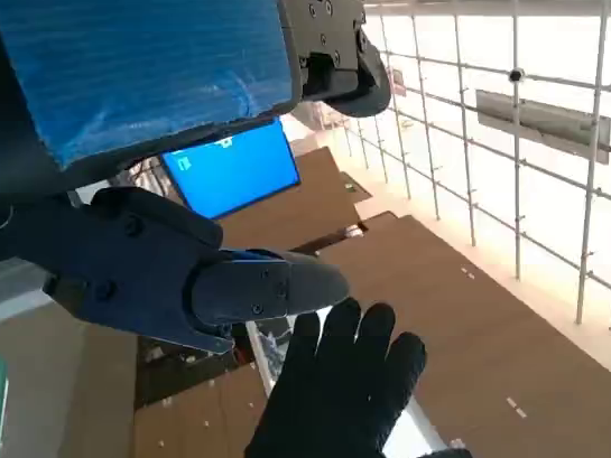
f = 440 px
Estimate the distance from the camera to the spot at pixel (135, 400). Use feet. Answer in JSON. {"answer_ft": 9.1}
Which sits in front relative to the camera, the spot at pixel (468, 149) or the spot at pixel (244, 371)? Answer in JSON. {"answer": "spot at pixel (244, 371)"}
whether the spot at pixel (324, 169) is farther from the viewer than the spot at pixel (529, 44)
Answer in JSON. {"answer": true}
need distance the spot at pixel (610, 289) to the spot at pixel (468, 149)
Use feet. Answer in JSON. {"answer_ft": 5.1}
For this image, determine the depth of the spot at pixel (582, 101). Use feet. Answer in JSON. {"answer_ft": 8.8}
